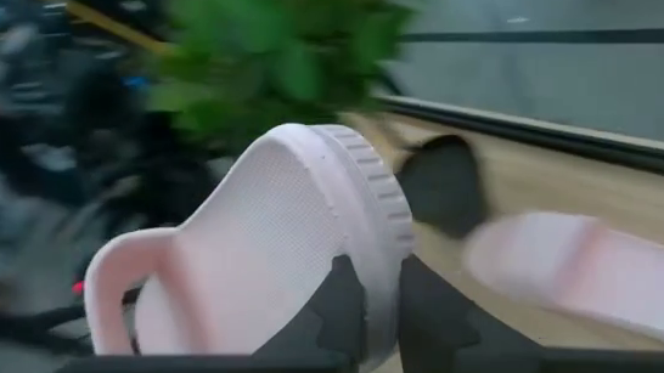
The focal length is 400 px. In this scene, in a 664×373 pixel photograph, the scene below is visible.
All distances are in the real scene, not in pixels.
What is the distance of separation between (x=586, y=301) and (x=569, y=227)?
3.11 inches

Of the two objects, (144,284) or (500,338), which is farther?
(144,284)

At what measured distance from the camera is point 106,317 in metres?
0.188

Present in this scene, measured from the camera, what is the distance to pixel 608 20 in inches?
63.94

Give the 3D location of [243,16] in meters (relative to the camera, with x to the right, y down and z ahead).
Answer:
(-0.059, -0.115, 0.271)

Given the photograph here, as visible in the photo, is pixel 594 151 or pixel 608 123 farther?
pixel 608 123

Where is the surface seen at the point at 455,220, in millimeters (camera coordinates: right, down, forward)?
(144, 40, 455)

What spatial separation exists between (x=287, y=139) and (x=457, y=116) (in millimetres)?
559

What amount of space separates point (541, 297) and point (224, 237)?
0.358 m

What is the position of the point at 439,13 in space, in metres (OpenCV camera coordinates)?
(0.663, -1.061, 2.439)

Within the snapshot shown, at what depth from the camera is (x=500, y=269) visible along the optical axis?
42.9 cm

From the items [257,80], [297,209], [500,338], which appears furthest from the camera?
[257,80]

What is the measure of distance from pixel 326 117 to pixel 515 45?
1966mm

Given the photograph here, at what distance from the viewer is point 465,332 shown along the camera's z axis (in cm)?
6.3

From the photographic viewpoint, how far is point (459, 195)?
45.4 cm

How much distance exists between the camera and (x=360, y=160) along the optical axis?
11.1cm

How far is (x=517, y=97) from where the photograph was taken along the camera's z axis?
173.9 centimetres

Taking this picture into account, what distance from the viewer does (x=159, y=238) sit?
19.5 cm

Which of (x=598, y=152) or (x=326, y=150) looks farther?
(x=598, y=152)

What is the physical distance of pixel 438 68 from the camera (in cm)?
220.7

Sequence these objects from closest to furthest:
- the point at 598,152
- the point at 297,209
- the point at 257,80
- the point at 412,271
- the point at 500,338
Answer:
the point at 500,338 → the point at 412,271 → the point at 297,209 → the point at 257,80 → the point at 598,152

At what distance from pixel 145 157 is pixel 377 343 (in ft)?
1.407

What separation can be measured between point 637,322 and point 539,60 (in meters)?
1.712
